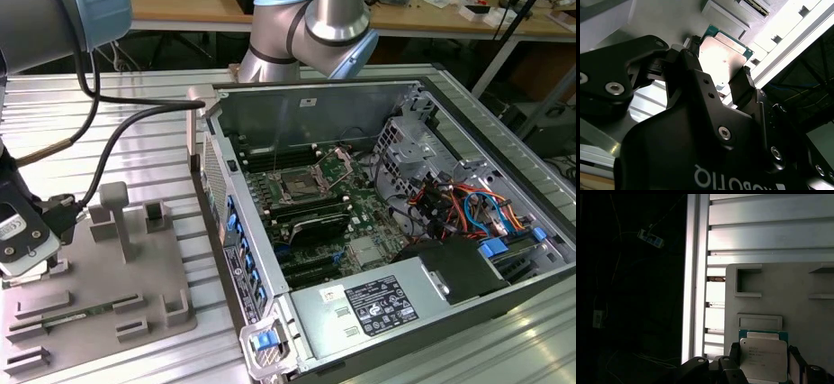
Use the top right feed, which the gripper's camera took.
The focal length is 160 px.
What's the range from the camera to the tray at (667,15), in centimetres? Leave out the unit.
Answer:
18.3
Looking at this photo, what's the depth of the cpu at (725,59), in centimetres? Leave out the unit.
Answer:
15.4
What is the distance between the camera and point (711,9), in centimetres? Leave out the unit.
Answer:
17.5
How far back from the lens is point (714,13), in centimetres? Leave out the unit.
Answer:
17.8
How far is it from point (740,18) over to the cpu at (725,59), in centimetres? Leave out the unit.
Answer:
6.7
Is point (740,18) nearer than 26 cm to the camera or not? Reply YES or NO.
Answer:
YES.
